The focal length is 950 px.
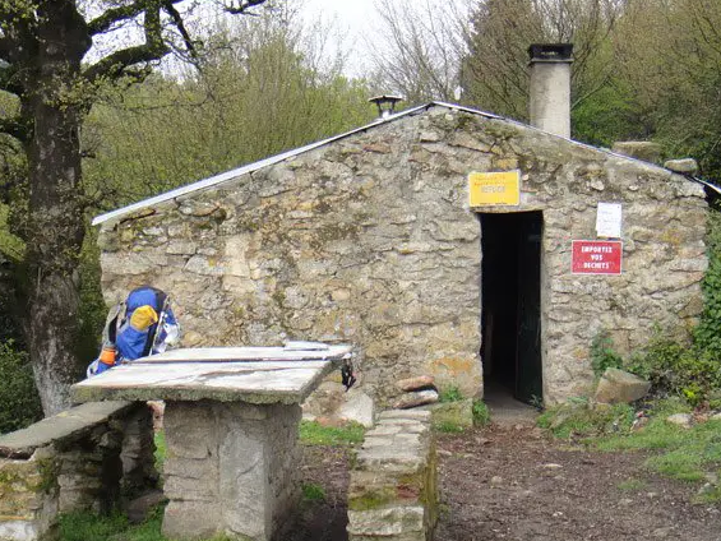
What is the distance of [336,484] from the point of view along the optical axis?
772 cm

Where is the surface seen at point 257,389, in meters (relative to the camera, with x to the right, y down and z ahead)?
(-0.58, 0.67, 5.29)

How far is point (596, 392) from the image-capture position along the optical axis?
10.1 metres

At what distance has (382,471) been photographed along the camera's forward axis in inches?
212

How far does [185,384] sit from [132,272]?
4643 mm

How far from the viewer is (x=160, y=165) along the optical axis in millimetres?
15843

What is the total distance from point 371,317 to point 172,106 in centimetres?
556

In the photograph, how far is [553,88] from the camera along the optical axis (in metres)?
11.5

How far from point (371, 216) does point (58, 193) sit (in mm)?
4690

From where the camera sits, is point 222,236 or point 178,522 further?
point 222,236

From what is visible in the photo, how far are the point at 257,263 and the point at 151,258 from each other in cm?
110

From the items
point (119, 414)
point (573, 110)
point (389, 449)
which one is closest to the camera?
point (389, 449)

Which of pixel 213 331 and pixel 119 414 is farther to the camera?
pixel 213 331

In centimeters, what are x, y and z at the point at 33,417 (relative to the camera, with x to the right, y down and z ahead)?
(-527, 238, 1514)

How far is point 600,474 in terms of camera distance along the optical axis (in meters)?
8.08

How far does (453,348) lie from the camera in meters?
10.1

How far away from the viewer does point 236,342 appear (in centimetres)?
990

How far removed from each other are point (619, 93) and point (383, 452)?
548 inches

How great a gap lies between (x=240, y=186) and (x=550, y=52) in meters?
4.29

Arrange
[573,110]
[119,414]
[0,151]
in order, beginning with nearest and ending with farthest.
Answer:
[119,414]
[0,151]
[573,110]

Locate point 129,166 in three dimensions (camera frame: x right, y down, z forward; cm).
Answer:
(-395, -178, 1596)

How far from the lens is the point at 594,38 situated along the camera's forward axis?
58.6 feet

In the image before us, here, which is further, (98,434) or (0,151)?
(0,151)
